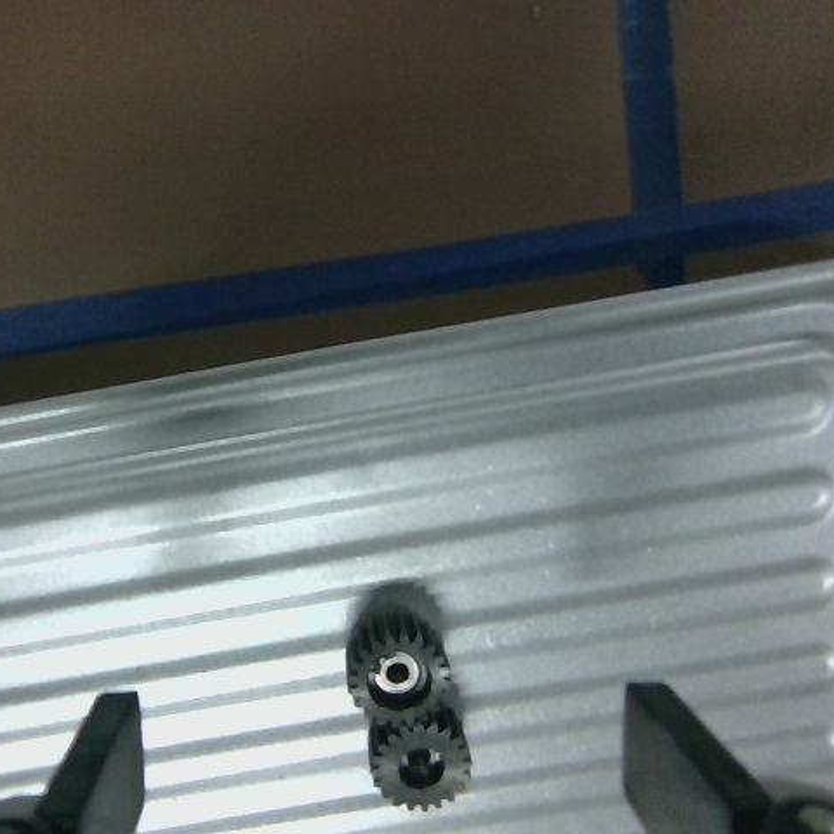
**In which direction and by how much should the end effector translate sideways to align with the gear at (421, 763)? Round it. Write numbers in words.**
One centimetre to the right.

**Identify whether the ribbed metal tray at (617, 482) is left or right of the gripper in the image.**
Right.

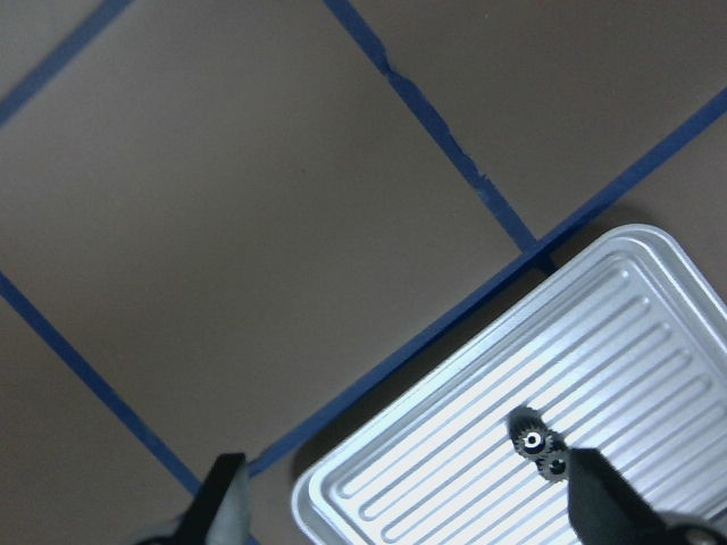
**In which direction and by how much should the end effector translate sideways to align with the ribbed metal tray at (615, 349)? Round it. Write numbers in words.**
Thirteen centimetres to the right.

